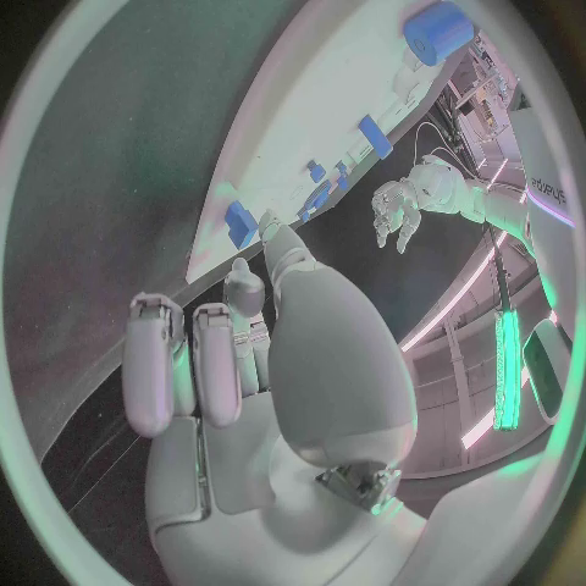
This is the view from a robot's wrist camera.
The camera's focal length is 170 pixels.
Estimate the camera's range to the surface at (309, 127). about 8.4 centimetres
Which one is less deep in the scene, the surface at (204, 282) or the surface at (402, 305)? the surface at (204, 282)
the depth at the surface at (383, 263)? about 110.0 centimetres
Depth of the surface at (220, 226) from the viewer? about 13.3 centimetres
